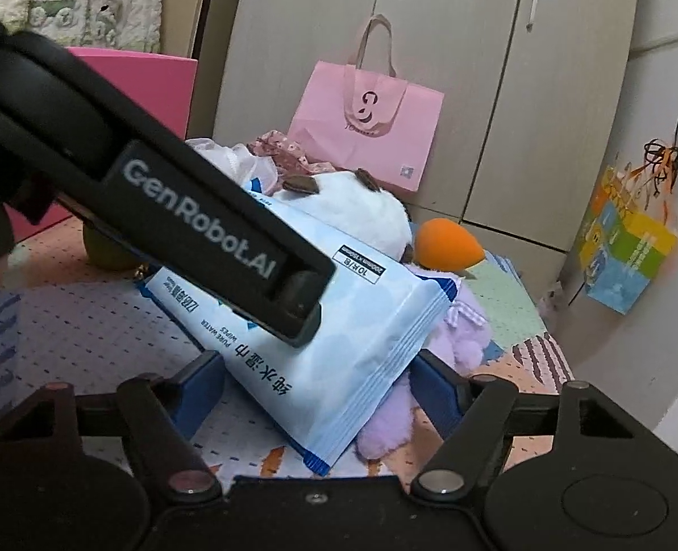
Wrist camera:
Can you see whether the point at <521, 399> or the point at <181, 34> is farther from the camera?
the point at <181, 34>
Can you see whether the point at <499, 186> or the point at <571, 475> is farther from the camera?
the point at <499, 186>
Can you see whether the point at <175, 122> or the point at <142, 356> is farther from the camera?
the point at <175, 122>
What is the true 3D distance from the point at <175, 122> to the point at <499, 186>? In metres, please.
0.902 m
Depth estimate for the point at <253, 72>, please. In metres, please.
0.997 m
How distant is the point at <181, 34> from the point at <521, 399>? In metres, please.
1.335 m
